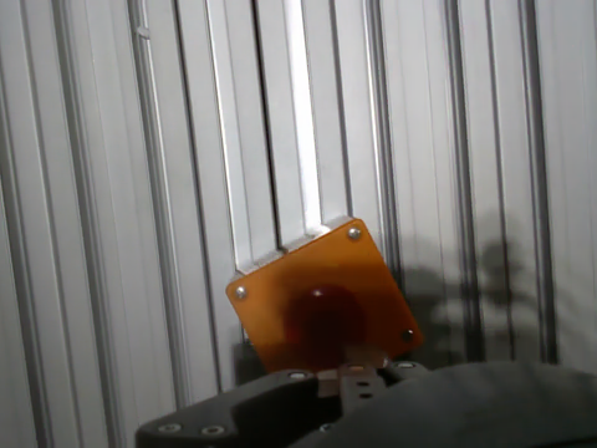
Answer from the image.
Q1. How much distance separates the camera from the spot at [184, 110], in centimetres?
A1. 33.3 cm.

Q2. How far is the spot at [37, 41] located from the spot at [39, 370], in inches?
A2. 7.8 in.

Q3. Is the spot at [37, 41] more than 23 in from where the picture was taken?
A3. No.

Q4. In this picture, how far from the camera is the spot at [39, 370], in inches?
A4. 13.4 in.

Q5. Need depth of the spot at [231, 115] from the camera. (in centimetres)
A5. 33.5 cm.

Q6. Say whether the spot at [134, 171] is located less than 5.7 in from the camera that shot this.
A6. No.

